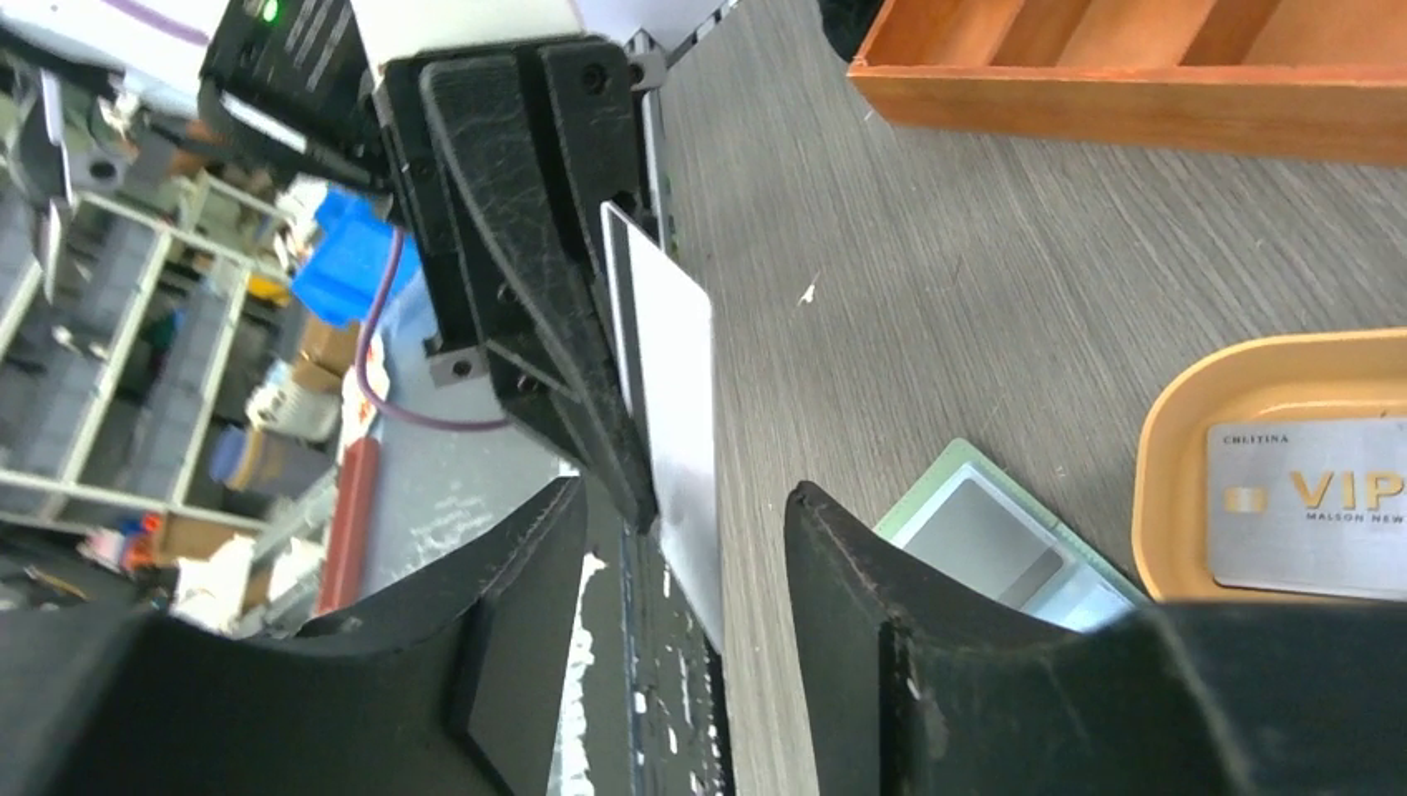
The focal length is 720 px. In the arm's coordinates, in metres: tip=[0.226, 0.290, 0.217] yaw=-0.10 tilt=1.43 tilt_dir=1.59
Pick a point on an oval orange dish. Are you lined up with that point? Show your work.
Oval orange dish: at (1296, 377)
Going straight down, the gripper lands at: (686, 496)
Offset right in the image ≈ 0.115 m
Offset up in the image ≈ 0.067 m
Image right, in the arm's axes = (cos(yaw), sin(yaw)) = (cos(-0.10), sin(-0.10)) = (0.995, -0.100)
Image up, in the arm's axes = (-sin(yaw), cos(yaw)) = (0.100, 0.995)
Move = offset right × image right + offset up × image up = 0.115 × (0.995, -0.100) + 0.067 × (0.100, 0.995) = (0.121, 0.055) m
Goal = tip + move = (0.226, 0.290) + (0.121, 0.055) = (0.347, 0.345) m
Length of the move = √(0.121² + 0.055²) = 0.133 m
Lined up (within 0.02 m)? 0.133 ≥ 0.02, so no
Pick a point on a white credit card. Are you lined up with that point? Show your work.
White credit card: at (1306, 480)
Going straight down, the gripper lands at: (686, 496)
Offset right in the image ≈ 0.106 m
Offset up in the image ≈ 0.036 m
Image right, in the arm's axes = (cos(yaw), sin(yaw)) = (cos(-0.10), sin(-0.10)) = (0.995, -0.100)
Image up, in the arm's axes = (-sin(yaw), cos(yaw)) = (0.100, 0.995)
Move = offset right × image right + offset up × image up = 0.106 × (0.995, -0.100) + 0.036 × (0.100, 0.995) = (0.109, 0.025) m
Goal = tip + move = (0.226, 0.290) + (0.109, 0.025) = (0.335, 0.315) m
Length of the move = √(0.109² + 0.025²) = 0.112 m
Lined up (within 0.02 m)? 0.112 ≥ 0.02, so no
